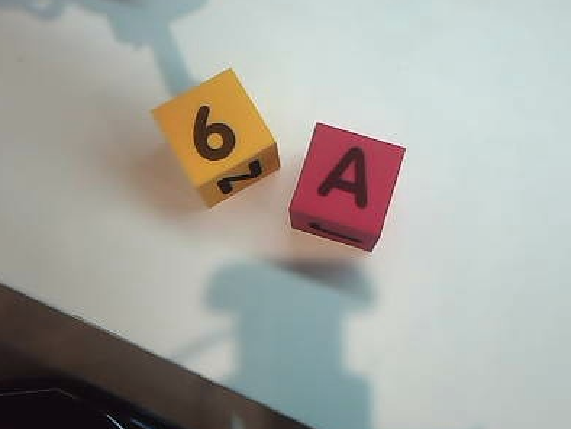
1. In three-dimensional space, how far apart are the spot at x=535, y=209 and the spot at x=523, y=258? (in cm)
3.1
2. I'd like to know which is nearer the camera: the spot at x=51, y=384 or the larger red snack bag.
Not in frame
3. Guess how far the spot at x=390, y=260 is from the lens. (in cm)
38.8
4. Give me the depth of the pink-red block. (in cm)
34.6
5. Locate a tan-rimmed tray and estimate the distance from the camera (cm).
Tan-rimmed tray not found
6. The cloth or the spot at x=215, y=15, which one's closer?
Cloth not visible
7. Give a pixel on a yellow block, and its distance along the optical axis in cm.
x=216, y=136, 35.4 centimetres
